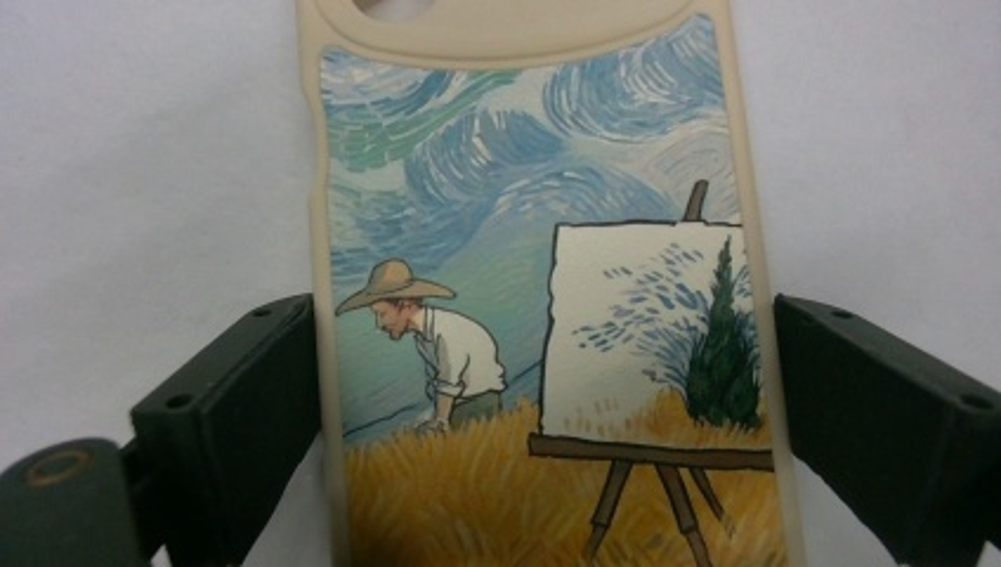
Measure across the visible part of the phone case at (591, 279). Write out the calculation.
True size ≈ 7.2 cm
Edges: (317, 296), (763, 269)
Size in the image = √((763 - 317)² + (296 - 269)²) = 447 px
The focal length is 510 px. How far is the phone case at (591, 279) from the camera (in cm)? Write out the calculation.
Depth = focal length × true size / size in the image = 510 × 7.2 / 447 = 8.2 cm
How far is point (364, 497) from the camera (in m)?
0.076
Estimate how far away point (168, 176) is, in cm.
10.3
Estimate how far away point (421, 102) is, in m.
0.083
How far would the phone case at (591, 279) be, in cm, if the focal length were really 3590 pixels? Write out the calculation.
Depth = focal length × true size / size in the image = 3590 × 7.2 / 447 = 57.8 cm
